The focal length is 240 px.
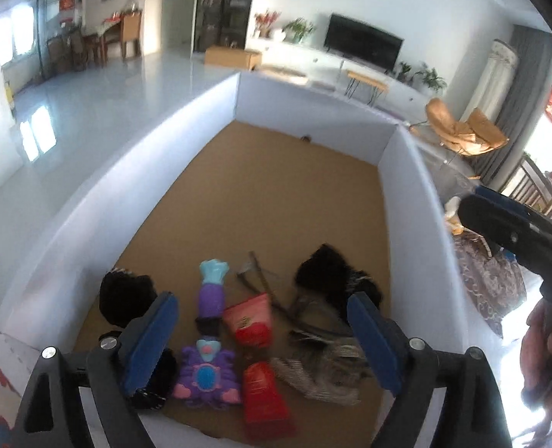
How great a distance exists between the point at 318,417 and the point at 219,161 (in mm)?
312

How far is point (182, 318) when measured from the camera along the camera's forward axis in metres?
0.17

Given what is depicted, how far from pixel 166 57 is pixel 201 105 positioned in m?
3.43

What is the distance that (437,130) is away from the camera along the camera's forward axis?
1554mm

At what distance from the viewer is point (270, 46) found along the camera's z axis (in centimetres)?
221.7

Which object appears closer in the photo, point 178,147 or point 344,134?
point 178,147

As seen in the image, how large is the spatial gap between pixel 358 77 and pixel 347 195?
238.6 cm

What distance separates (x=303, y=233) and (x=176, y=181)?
16.6cm

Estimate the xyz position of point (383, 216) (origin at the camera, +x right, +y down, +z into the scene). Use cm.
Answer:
(14.6, -1.1, 29.8)

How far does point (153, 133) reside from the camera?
209mm

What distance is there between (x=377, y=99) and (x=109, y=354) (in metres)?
2.92

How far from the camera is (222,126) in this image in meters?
0.35

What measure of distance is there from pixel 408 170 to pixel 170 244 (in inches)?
11.26

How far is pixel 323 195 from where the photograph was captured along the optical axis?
0.997 ft

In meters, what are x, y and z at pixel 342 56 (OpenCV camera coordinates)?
(0.798, -1.949, 2.175)

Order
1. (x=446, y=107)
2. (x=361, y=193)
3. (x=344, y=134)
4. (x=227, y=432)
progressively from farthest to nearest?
(x=446, y=107) → (x=344, y=134) → (x=361, y=193) → (x=227, y=432)

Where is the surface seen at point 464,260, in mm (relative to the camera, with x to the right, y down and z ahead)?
(318, 57, 301)

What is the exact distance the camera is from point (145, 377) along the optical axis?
2.34 inches

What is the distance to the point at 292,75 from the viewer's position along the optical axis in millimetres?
2196

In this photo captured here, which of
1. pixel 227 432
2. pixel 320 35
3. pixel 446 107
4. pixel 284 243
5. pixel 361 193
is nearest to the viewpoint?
pixel 227 432

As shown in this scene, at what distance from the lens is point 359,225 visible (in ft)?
0.92

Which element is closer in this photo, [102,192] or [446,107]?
[102,192]

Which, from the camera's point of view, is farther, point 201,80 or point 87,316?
point 201,80
